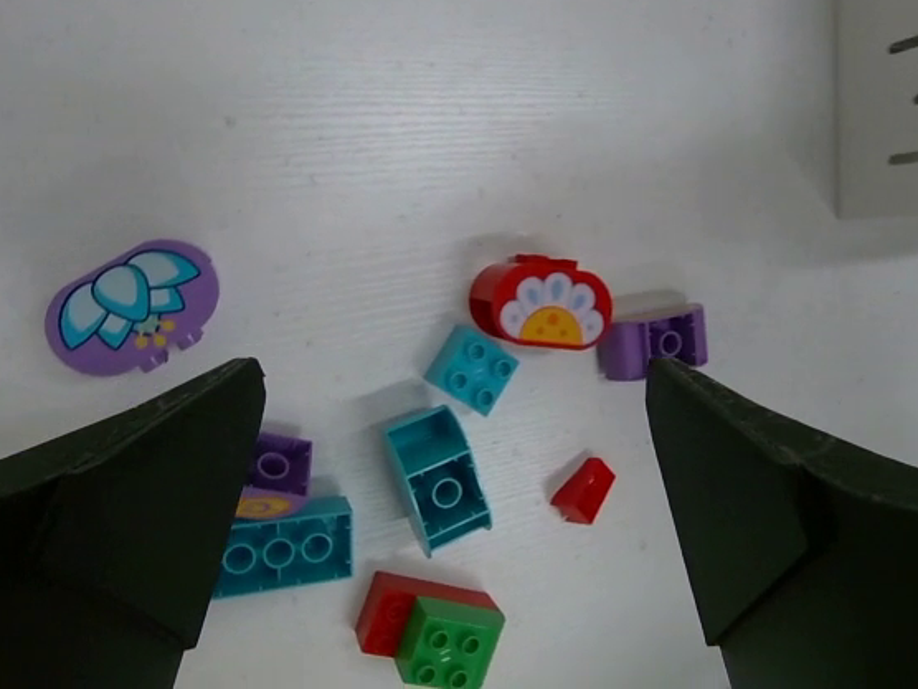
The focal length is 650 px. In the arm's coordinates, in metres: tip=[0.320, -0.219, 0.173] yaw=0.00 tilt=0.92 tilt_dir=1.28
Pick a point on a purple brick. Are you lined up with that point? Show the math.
Purple brick: at (281, 456)
Going straight down, the gripper lands at: (341, 329)
Offset right in the picture ≈ -0.029 m
Offset up in the picture ≈ -0.053 m
Picture right, in the arm's axes = (cos(yaw), sin(yaw)) = (cos(0.00), sin(0.00)) = (1.000, 0.000)
Picture up, in the arm's axes = (-sin(yaw), cos(yaw)) = (0.000, 1.000)
Move = offset right × picture right + offset up × picture up = -0.029 × (1.000, 0.000) + (-0.053) × (0.000, 1.000) = (-0.029, -0.053) m
Goal = tip + move = (0.320, -0.219) + (-0.029, -0.053) = (0.291, -0.272) m
Length of the move = √((-0.029)² + (-0.053)²) = 0.060 m
Lined up (within 0.02 m)? 0.060 ≥ 0.02, so no
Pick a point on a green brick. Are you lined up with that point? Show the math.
Green brick: at (449, 638)
Going straight down, the gripper lands at: (341, 329)
Offset right in the picture ≈ 0.040 m
Offset up in the picture ≈ -0.136 m
Picture right, in the arm's axes = (cos(yaw), sin(yaw)) = (cos(0.00), sin(0.00)) = (1.000, 0.000)
Picture up, in the arm's axes = (-sin(yaw), cos(yaw)) = (0.000, 1.000)
Move = offset right × picture right + offset up × picture up = 0.040 × (1.000, 0.000) + (-0.136) × (0.000, 1.000) = (0.040, -0.136) m
Goal = tip + move = (0.320, -0.219) + (0.040, -0.136) = (0.360, -0.355) m
Length of the move = √(0.040² + (-0.136)²) = 0.142 m
Lined up (within 0.02 m)? 0.142 ≥ 0.02, so no
